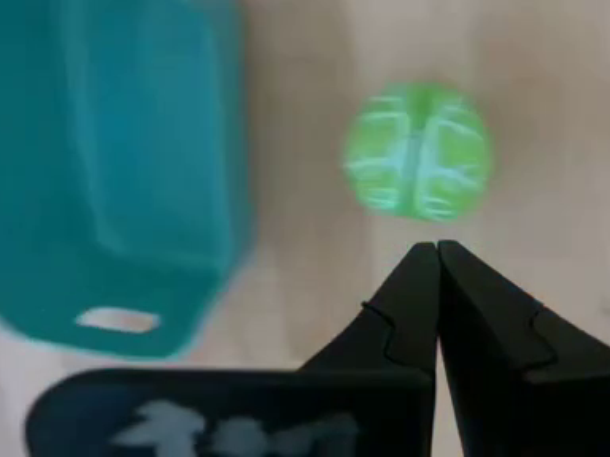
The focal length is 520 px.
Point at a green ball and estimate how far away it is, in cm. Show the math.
Location: (418, 165)
Opposite edges: (348, 138), (491, 161)
Size in the image = sqrt((491 - 348)**2 + (161 - 138)**2) = 145 px
True size ~ 4.9 cm
Distance from the camera = focal length * true size / size in the image = 520 * 4.9 / 145 = 17.6 cm
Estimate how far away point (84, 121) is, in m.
0.23
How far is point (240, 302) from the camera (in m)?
0.25
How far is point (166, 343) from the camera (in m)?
0.20
